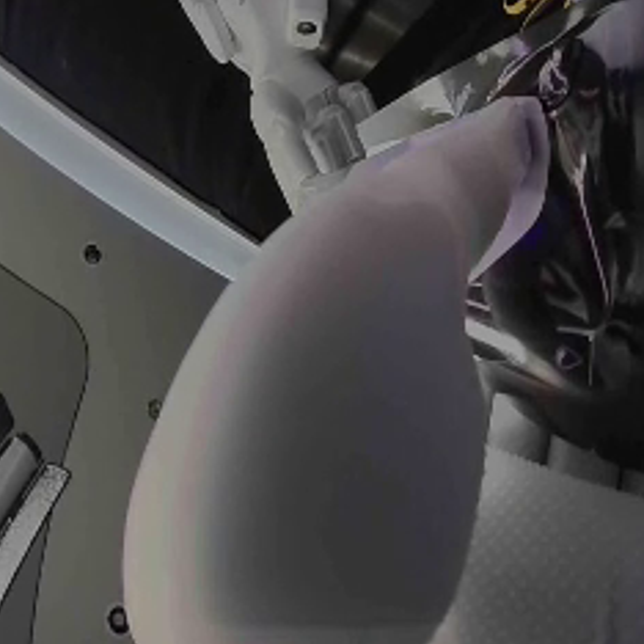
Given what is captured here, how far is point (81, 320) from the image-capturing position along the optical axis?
1.351 m

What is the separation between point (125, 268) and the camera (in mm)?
1514

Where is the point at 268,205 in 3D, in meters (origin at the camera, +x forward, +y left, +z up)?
(1.796, 0.271, 0.450)

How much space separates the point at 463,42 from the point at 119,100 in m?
1.476

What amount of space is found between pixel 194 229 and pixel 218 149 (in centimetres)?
33.7

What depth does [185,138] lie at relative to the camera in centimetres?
157.0

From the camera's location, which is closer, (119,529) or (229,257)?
(119,529)

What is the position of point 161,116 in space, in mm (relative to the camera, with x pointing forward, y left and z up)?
(1502, 741, 691)

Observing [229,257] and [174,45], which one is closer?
[174,45]

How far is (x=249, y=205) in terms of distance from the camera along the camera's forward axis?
180.9 centimetres

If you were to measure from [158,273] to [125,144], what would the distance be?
1.840 feet

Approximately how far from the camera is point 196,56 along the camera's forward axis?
4.202ft

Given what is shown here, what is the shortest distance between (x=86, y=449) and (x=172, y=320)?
1.812 ft

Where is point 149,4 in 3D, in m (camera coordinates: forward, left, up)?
(1.148, 0.700, 0.909)

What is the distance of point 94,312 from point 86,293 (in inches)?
2.88

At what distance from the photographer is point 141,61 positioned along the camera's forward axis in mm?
1324

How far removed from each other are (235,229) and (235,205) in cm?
10.8

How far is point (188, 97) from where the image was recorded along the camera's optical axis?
4.656ft

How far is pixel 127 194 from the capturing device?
1603mm

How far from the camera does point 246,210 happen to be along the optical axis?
1.840 metres
